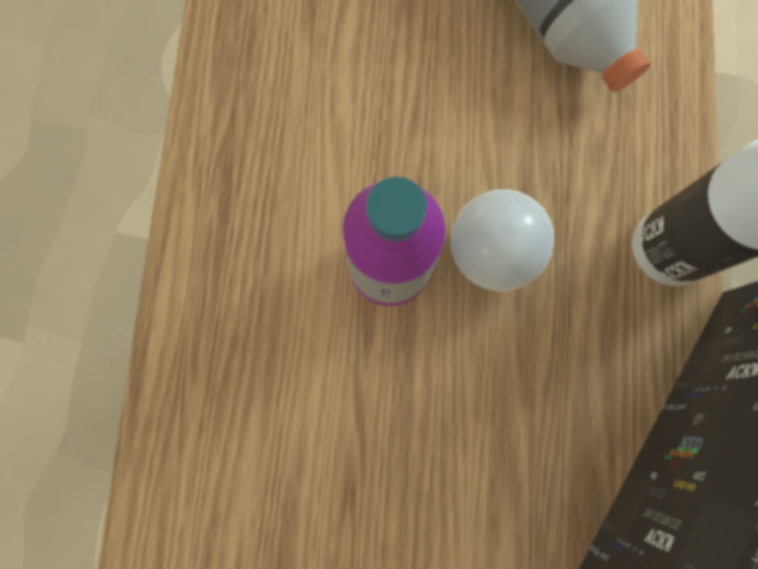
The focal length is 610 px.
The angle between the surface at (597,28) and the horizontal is 46 degrees.
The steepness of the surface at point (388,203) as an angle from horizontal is 0 degrees.
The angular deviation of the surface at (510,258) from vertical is 55 degrees.
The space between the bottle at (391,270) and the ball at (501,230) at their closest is 1.1 centimeters.
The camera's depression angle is 79 degrees.
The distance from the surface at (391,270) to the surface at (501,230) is 8.2 centimeters.
